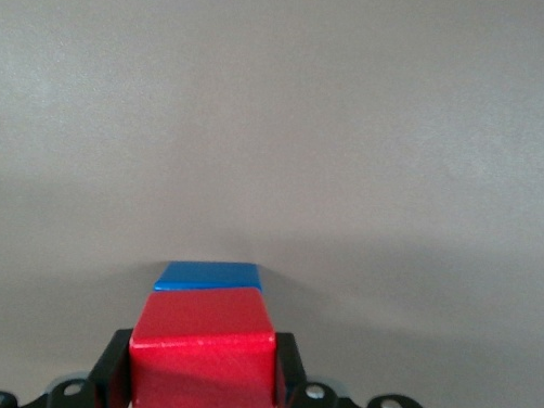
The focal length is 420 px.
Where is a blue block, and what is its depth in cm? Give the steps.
Position in the image: (181, 276)
Opposite edges: (160, 276), (258, 276)
Apparent span = 258 - 160 = 98 px
Physical span ≈ 4.9 cm
Distance = focal length · physical span / apparent span = 420 · 4.9 / 98 = 21.0 cm
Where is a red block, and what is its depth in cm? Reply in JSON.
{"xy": [203, 346], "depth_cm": 13.7}
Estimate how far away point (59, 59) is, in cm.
22.8
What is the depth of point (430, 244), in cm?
23.4
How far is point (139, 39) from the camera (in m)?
0.23
